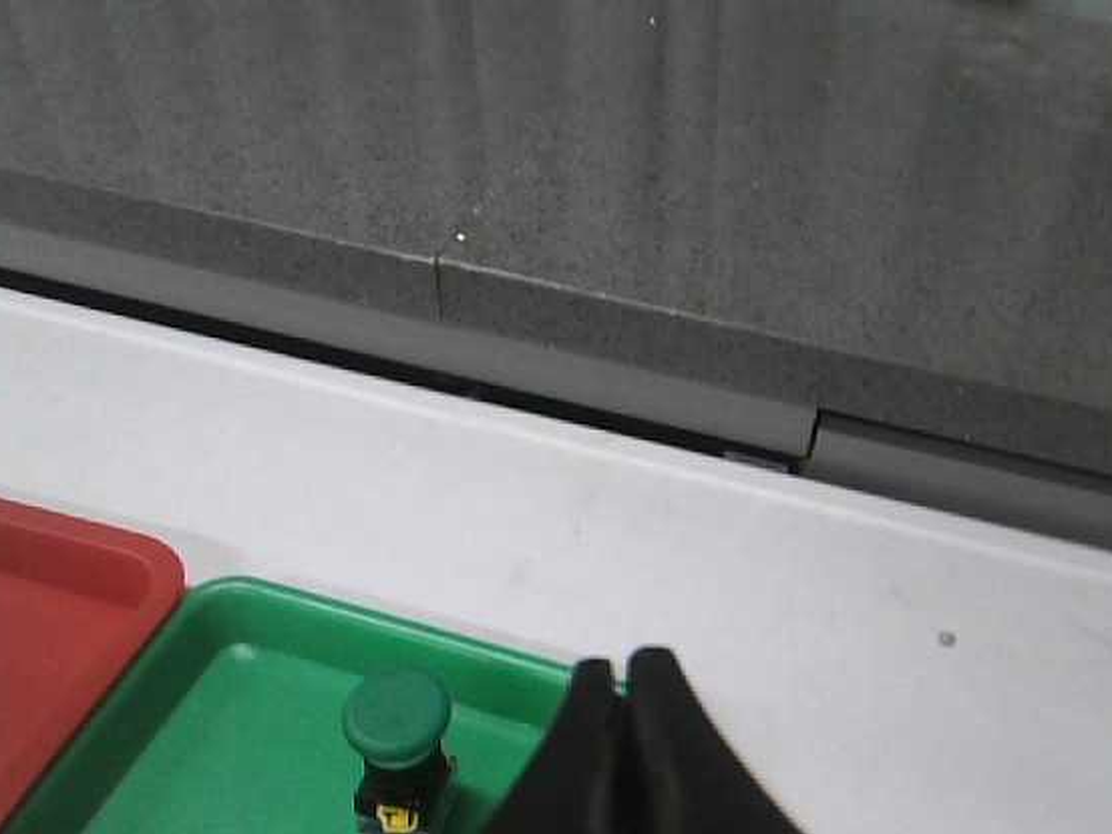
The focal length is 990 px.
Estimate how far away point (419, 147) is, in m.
0.652
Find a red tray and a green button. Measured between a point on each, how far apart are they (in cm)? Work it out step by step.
Red tray: pixel (73, 591), depth ≈ 48.0 cm
Green button: pixel (395, 712), depth ≈ 35.9 cm
Offset in the image plane ≈ 18.3 cm
Depth offset = 48.0 − 35.9 = 12.1 cm
Total distance = √(offset in the image plane² + depth offset²) = √(18.3² + 12.1²) = 21.9 cm
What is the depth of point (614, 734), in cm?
9.2
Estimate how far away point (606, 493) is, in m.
0.563
